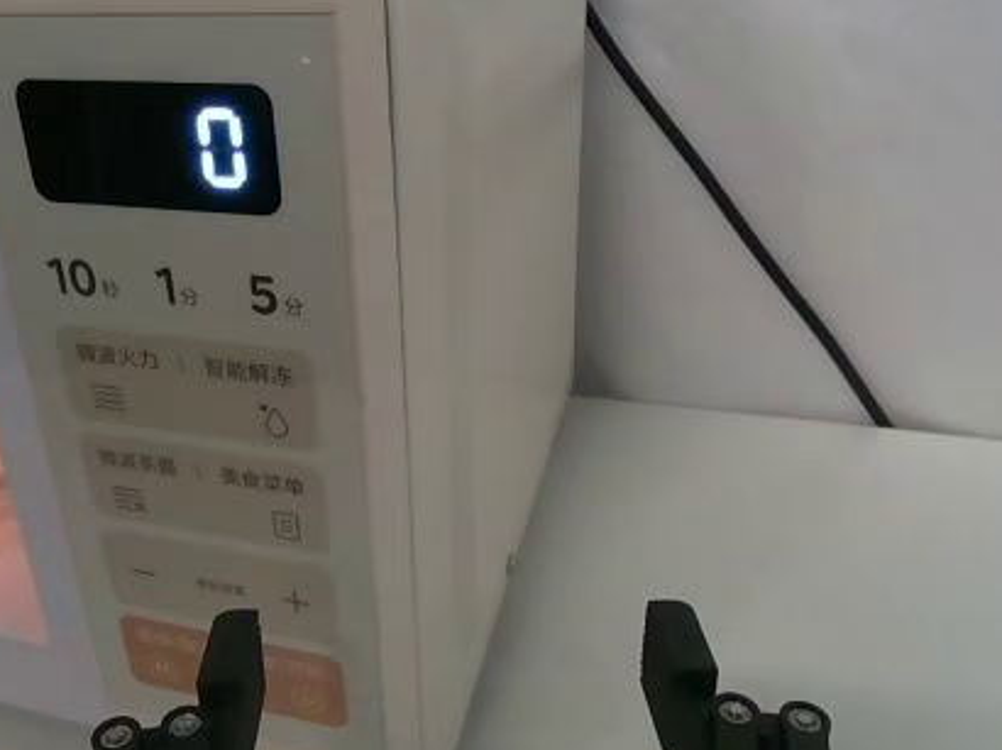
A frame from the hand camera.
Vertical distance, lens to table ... 0.265 meters
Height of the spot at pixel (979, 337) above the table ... 0.055 meters
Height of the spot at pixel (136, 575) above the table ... 0.115 meters
